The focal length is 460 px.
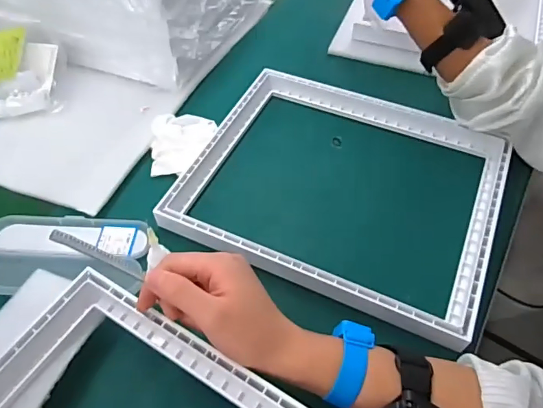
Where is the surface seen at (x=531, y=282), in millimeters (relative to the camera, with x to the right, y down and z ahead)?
(442, 134, 806)

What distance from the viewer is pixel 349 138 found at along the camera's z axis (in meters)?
0.611

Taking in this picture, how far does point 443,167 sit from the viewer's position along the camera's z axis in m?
0.578

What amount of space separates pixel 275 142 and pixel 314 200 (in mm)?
93

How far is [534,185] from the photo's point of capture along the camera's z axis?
77.1 cm

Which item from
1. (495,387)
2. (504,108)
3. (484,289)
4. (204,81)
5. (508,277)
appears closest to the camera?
(495,387)

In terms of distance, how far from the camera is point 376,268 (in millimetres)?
597

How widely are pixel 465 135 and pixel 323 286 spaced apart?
0.913ft

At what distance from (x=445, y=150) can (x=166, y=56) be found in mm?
374

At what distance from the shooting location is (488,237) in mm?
467

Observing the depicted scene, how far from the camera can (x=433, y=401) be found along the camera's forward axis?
339 mm

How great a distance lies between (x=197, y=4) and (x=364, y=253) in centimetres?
38.4

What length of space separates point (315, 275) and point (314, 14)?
489mm

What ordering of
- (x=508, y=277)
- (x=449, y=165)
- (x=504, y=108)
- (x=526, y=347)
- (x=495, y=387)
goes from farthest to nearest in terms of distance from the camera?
(x=526, y=347)
(x=508, y=277)
(x=449, y=165)
(x=504, y=108)
(x=495, y=387)

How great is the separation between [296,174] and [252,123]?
8.7 centimetres

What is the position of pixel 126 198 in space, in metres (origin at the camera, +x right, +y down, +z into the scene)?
(-0.168, -0.007, 0.531)

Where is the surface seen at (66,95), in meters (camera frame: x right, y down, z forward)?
(-0.290, -0.154, 0.642)

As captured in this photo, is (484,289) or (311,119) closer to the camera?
(484,289)

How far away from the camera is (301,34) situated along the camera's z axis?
0.736 meters

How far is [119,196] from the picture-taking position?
0.532 metres

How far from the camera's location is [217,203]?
0.579 metres

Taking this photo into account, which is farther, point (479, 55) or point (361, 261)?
point (361, 261)

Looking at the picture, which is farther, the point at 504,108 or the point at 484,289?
the point at 504,108
